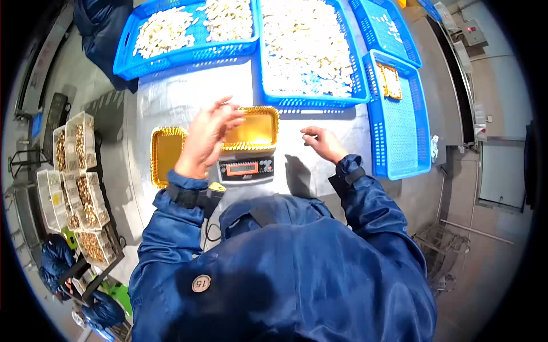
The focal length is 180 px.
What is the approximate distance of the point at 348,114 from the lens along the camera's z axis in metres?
0.66

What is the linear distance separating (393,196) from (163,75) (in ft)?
7.44

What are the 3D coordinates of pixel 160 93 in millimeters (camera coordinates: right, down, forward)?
(-410, -271, 532)

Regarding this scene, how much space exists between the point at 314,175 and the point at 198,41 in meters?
0.71

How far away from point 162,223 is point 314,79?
0.68 meters

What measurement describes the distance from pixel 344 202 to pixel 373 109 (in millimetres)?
506

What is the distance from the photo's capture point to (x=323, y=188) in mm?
656

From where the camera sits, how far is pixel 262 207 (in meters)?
0.40

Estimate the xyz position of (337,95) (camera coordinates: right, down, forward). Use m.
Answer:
(0.272, -0.280, 0.628)

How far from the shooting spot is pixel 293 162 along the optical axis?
63.2 cm

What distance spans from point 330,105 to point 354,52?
0.912 ft

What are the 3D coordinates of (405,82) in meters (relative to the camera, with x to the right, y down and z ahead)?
(0.788, -0.479, 0.697)

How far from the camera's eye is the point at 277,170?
64.3 cm

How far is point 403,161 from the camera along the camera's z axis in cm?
71.4

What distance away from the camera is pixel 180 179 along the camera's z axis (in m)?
0.27

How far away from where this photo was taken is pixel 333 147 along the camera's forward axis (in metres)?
0.42

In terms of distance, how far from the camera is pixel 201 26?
0.53 metres

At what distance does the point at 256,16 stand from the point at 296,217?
0.68m
